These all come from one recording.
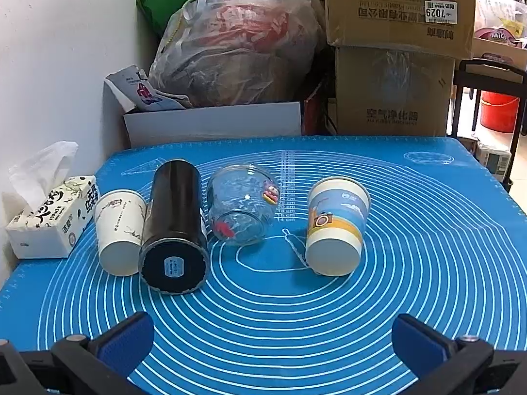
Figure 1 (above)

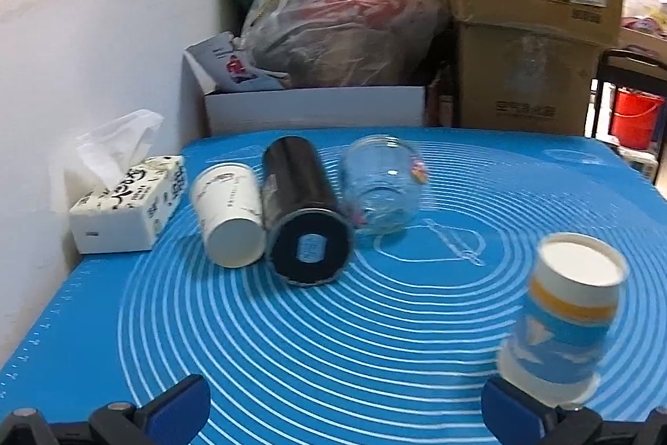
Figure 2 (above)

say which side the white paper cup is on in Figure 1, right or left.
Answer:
left
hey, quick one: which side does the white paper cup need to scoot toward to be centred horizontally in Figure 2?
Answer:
right
